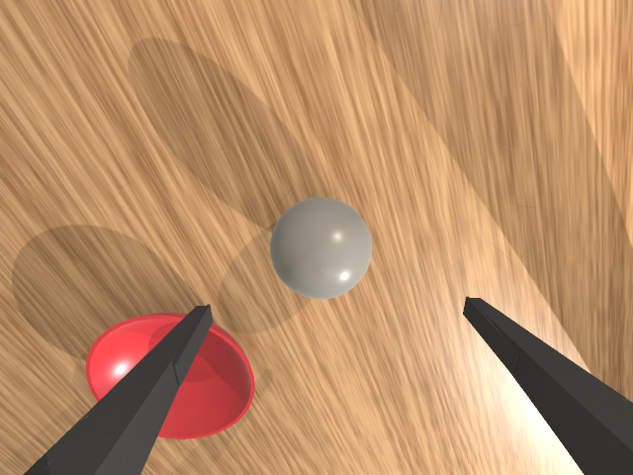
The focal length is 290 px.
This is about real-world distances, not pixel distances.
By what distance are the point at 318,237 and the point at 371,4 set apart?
142 millimetres

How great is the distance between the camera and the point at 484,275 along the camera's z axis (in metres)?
0.24

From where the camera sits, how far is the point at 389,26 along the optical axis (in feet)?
0.58

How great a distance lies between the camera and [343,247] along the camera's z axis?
0.532ft

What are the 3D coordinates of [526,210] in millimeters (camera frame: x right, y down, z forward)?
(161, -21, 224)

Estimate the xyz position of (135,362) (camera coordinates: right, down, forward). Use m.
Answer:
(-0.157, 0.108, 0.252)

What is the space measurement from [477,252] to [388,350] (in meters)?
0.12

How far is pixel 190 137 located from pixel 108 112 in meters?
0.05

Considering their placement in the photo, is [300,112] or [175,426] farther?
[175,426]

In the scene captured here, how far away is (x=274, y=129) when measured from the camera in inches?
7.76

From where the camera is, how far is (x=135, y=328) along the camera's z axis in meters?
0.23

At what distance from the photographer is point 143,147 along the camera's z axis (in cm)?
19.9

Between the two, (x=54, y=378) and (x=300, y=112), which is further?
(x=54, y=378)

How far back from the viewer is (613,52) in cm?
18.7

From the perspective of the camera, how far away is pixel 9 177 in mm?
203

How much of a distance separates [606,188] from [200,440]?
0.43 m

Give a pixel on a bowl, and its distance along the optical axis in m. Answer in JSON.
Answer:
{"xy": [204, 387], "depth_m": 0.269}

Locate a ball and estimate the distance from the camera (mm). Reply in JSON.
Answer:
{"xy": [320, 247], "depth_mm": 160}

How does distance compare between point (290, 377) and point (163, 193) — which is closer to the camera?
point (163, 193)
